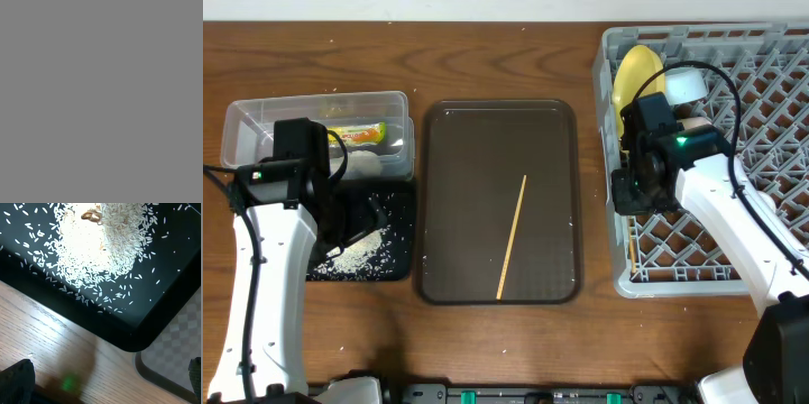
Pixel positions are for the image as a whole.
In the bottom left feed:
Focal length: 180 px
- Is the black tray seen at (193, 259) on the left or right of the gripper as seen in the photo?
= right
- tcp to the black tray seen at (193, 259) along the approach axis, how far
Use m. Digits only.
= 0.15
